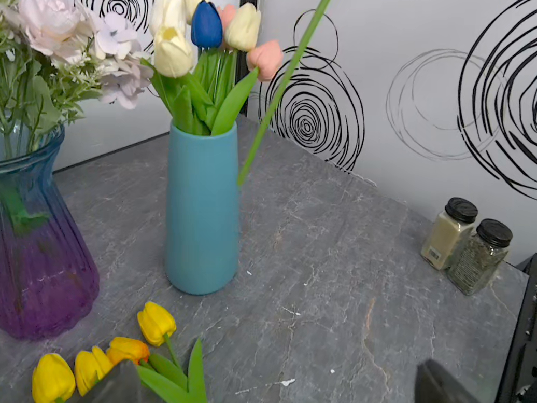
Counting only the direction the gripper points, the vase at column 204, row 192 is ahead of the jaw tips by 0.269 meters.
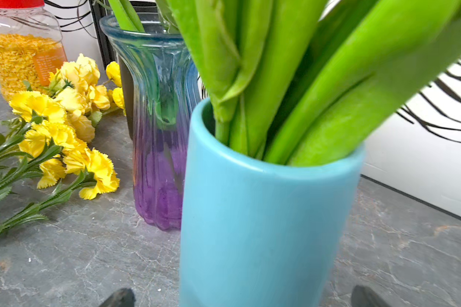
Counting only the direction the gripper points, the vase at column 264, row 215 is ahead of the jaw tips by 0.005 meters.
